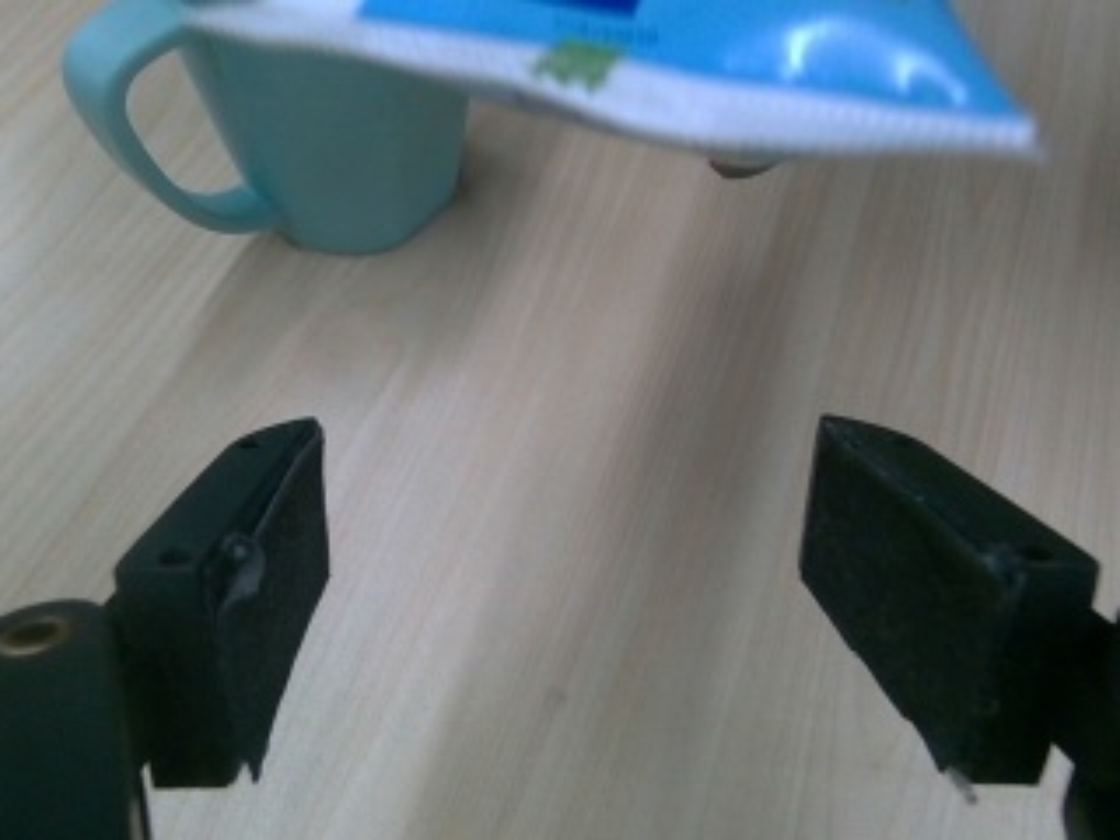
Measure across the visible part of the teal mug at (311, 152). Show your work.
Physical size: about 11.7 cm
Edge pixels: (63, 72), (450, 197)
Size in the image = sqrt((450 - 63)^2 + (197 - 72)^2) = 407 px
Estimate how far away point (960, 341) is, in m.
0.248
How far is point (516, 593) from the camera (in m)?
0.206
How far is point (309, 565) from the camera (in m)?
0.095
